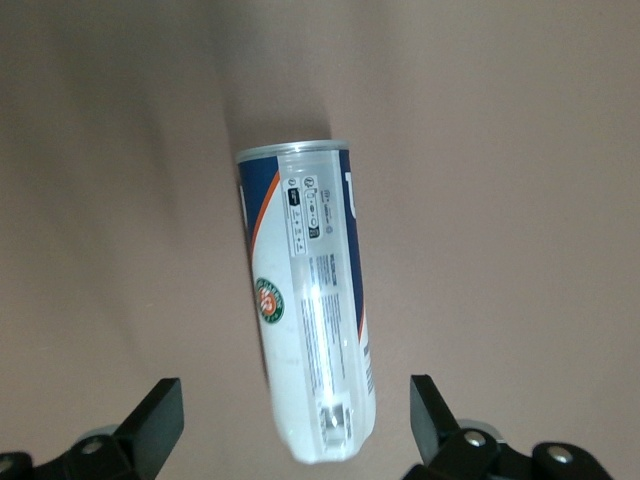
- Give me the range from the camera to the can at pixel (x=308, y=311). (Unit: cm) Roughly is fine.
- Close to 25 cm.
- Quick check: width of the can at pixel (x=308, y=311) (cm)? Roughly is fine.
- I'd say 7 cm.
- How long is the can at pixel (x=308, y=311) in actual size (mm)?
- I'd say 214 mm.
